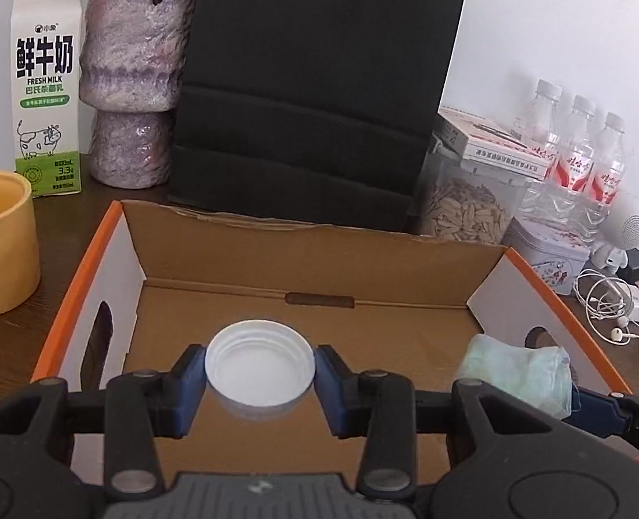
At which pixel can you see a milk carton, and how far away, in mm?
(47, 88), 336 mm

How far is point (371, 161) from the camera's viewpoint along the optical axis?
16.76 inches

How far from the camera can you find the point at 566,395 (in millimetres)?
154

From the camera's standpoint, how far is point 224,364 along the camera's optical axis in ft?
0.440

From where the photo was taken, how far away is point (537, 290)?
0.321 meters

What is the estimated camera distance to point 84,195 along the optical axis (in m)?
0.415

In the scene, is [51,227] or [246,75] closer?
[51,227]

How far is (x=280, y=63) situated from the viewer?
1.258ft

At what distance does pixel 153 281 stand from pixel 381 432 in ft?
0.893

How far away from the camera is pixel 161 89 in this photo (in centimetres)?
39.6

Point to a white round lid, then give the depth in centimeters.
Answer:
[260,369], 13.6 centimeters

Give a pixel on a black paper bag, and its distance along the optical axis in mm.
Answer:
(317, 82), 392 mm

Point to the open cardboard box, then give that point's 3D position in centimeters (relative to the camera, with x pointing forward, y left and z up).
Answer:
(322, 262), at (33.4, -0.3, -0.2)

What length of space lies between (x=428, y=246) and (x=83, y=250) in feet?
0.958

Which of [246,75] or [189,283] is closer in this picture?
[189,283]

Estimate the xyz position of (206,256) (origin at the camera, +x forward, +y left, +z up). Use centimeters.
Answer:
(31.3, 8.3, 0.2)

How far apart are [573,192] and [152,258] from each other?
0.507 m

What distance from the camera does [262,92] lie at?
1.304ft

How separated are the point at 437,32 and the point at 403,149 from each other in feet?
0.402

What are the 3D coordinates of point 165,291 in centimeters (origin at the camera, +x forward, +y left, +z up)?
(31.3, 11.6, -2.5)

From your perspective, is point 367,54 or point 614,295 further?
point 614,295

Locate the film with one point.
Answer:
[519, 372]
